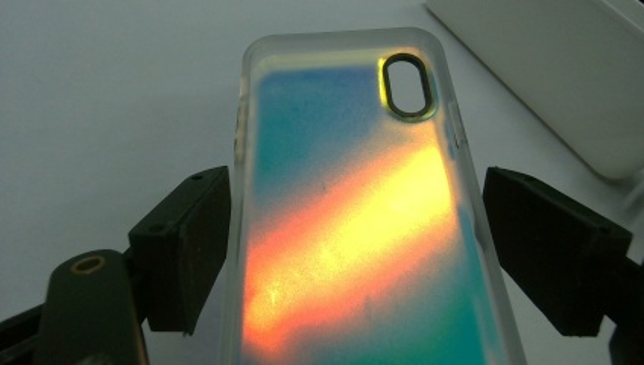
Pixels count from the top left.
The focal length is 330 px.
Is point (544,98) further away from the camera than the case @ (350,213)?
Yes.
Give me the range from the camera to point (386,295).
7.5 cm.
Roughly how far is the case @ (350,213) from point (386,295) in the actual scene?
2.1 cm.
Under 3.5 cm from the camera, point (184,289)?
No.
